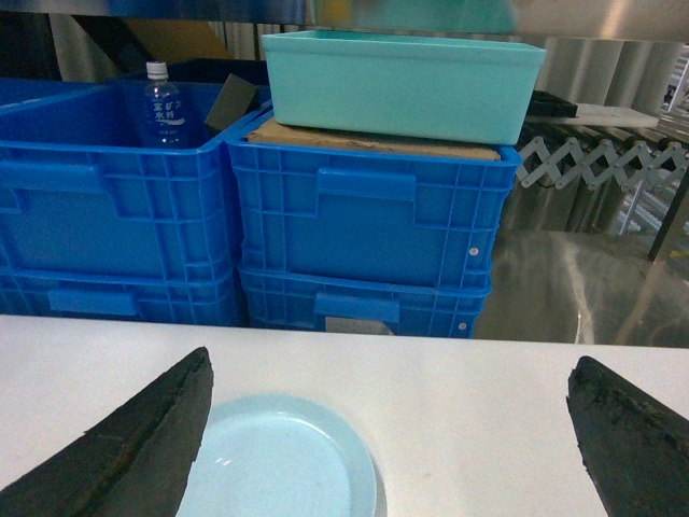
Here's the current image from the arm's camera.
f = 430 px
The distance between the lens and the spot at (158,229) is 47 cm.
The distance between the lens and the teal tub at (401,81) is 48 cm.
The distance between the lens and the spot at (322,56) is 49 cm.
The distance between the lens and the tray at (282,464) is 36 cm.
The distance between the lens and the spot at (404,193) is 45 cm.
The distance between the lens and the spot at (236,333) is 51 cm.
Between the spot at (610,475) and the spot at (489,400), the one lying at greater depth is the spot at (489,400).
Along the camera's viewing axis, the spot at (356,223) is 49 cm out.
